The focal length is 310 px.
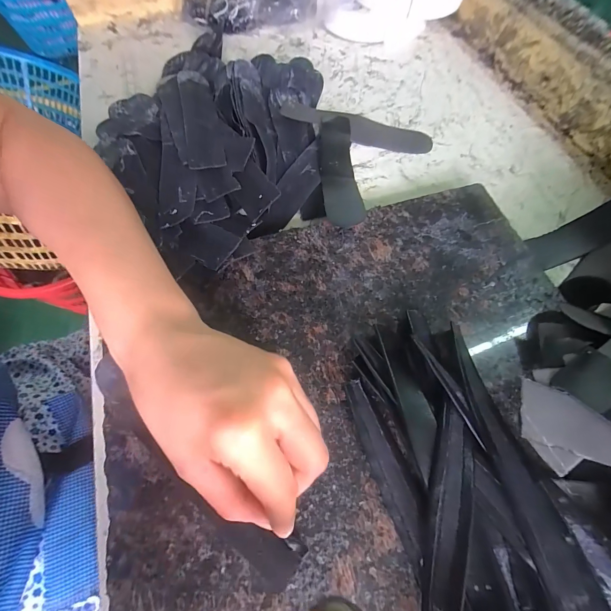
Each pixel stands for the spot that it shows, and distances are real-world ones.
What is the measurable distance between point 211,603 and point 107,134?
443 mm

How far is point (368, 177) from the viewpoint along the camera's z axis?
333 millimetres

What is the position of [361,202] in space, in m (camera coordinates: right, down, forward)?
(0.057, -0.105, 0.315)

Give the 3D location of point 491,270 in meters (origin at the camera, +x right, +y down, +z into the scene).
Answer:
(0.154, -0.029, 0.255)

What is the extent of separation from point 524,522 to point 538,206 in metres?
0.29

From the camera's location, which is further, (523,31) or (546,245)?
(523,31)

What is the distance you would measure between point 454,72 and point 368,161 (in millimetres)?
195

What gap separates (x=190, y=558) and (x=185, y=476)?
0.06m

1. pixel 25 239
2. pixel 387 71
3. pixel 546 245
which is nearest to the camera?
pixel 546 245

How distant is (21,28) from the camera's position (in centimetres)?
180.1

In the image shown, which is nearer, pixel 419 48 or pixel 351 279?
pixel 351 279

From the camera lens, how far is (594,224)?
287 millimetres

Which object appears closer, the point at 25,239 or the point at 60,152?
the point at 60,152

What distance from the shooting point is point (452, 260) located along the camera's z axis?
261 mm

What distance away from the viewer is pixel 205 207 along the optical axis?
0.28 meters

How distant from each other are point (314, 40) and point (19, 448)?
59.2 centimetres

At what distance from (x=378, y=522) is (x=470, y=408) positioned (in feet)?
0.30

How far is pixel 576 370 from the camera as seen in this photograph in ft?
0.61

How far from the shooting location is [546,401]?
0.18 meters

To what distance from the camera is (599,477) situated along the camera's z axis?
0.626 ft

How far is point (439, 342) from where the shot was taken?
23.1 cm

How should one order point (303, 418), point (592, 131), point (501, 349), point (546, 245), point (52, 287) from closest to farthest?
point (303, 418) < point (501, 349) < point (546, 245) < point (592, 131) < point (52, 287)

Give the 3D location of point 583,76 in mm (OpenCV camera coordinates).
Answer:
(291, -239, 322)
